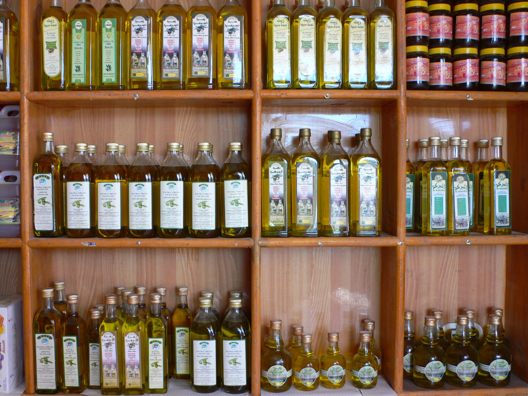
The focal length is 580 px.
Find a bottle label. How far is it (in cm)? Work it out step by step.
Position in the image: (368, 191)
Opposite edges: (368, 157), (368, 226)
Apparent size = 226 − 157 = 69 px
Actual size ≈ 19.9 cm
Depth = focal length × actual size / apparent size = 580 × 19.9 / 69 = 167.3 cm
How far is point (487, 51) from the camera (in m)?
1.677
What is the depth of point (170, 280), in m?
1.820
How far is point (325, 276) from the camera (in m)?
1.839
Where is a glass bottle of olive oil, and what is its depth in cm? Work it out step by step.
Position in the image: (275, 189)
Opposite edges: (275, 236), (276, 128)
Apparent size = √((276 − 275)² + (236 − 128)²) = 108 px
Actual size ≈ 31.1 cm
Depth = focal length × actual size / apparent size = 580 × 31.1 / 108 = 167.0 cm
